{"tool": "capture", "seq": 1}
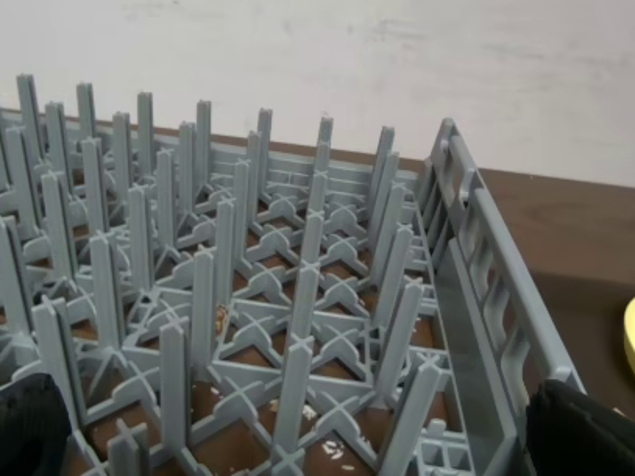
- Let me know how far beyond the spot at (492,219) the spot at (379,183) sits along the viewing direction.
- 13.1 centimetres.
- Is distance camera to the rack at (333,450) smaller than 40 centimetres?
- Yep.
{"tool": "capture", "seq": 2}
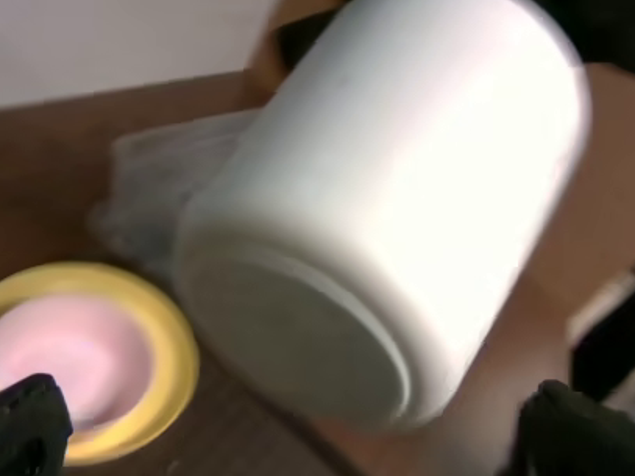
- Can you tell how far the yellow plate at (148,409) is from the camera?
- 41.2 centimetres.
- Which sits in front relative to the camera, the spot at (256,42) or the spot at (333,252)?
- The spot at (333,252).
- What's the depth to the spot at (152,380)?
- 42.4 centimetres.
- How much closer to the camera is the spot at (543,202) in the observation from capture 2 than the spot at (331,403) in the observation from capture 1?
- 16.6 centimetres.
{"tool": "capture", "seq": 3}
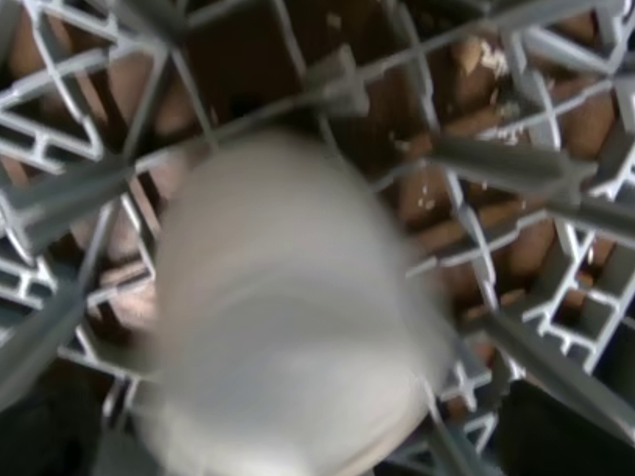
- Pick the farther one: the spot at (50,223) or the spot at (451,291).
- The spot at (451,291).
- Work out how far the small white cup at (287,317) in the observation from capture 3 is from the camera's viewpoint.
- 10.5 centimetres.
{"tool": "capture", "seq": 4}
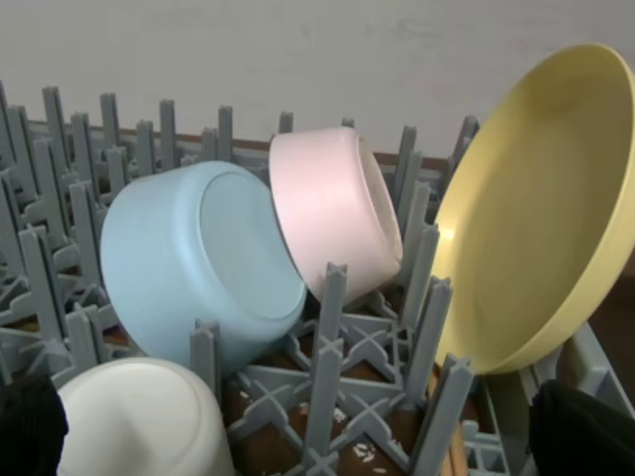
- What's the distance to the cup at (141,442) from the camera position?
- 14.5 centimetres.
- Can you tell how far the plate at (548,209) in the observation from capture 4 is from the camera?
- 27.6 centimetres.
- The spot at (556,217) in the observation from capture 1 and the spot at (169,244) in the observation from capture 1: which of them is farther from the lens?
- The spot at (556,217) in the observation from capture 1.
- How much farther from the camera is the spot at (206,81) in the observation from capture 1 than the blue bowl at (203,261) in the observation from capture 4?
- 34.6 centimetres.
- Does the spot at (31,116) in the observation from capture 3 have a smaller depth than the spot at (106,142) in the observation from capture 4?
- Yep.
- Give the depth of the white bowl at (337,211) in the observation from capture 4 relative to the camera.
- 27.9 centimetres.
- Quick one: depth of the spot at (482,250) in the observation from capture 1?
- 31.6 centimetres.
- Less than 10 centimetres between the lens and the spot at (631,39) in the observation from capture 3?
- Nope.
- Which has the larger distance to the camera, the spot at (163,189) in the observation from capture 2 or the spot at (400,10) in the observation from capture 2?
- The spot at (163,189) in the observation from capture 2.
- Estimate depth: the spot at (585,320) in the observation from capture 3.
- 21.6 centimetres.
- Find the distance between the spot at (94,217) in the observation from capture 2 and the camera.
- 54.6 centimetres.
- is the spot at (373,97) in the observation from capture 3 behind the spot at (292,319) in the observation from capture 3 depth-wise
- Yep.
